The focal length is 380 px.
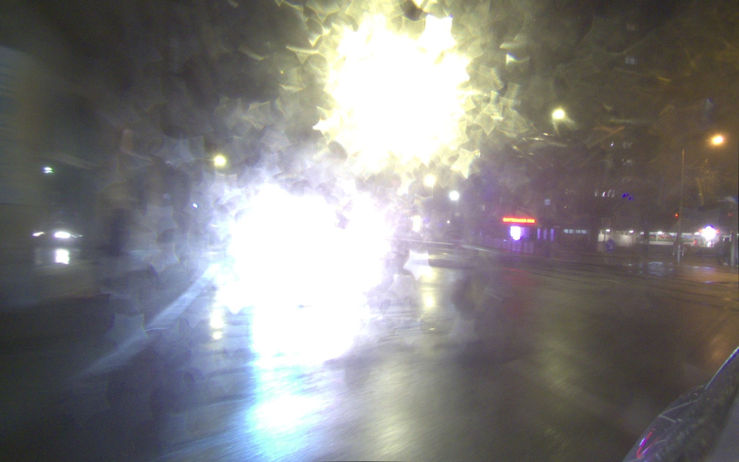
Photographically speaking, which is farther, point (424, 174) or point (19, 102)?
point (424, 174)

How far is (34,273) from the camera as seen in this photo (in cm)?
615

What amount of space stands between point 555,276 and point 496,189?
51053 mm

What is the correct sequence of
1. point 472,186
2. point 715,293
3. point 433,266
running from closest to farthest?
point 715,293 < point 433,266 < point 472,186

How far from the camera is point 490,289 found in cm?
952

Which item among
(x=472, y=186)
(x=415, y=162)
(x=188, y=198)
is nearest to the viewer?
(x=188, y=198)

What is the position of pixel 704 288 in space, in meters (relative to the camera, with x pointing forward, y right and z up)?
(10.09, 8.97, -1.59)

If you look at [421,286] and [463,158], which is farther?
[463,158]

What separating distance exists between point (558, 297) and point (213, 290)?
8.08 meters

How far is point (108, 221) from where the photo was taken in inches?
286

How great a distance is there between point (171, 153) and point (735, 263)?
105 feet

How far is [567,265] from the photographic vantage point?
17.1m

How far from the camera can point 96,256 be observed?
726 centimetres

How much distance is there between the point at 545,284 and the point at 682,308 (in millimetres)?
3249

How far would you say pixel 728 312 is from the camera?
23.4 feet

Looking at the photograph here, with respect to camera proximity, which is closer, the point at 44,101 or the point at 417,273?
the point at 44,101

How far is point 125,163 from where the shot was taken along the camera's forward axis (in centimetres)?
1005

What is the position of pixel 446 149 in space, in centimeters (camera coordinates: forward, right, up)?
(6418, 1378, 1239)

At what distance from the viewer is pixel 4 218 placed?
220 inches

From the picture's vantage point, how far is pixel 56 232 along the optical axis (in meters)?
8.66

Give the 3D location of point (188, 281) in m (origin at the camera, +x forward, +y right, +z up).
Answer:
(9.84, -4.53, -1.36)

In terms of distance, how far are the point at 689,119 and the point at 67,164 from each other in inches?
1966

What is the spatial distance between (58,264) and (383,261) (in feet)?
38.6
